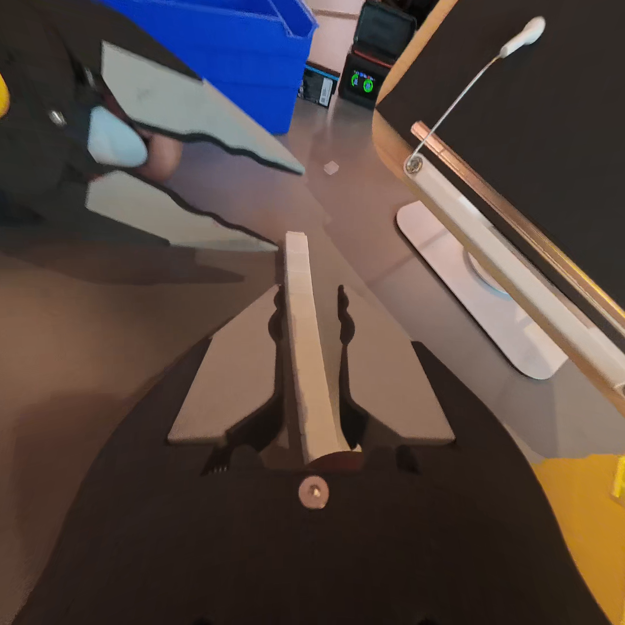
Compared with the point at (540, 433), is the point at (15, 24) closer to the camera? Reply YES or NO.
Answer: YES.
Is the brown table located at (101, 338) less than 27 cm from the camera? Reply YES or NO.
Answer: YES.
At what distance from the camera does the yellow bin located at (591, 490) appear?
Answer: Looks like 12.2 cm.
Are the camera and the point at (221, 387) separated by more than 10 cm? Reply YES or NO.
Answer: NO.
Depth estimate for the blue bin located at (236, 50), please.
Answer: About 22.5 cm from the camera.
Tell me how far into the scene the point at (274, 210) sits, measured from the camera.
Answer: Maybe 26.4 cm.
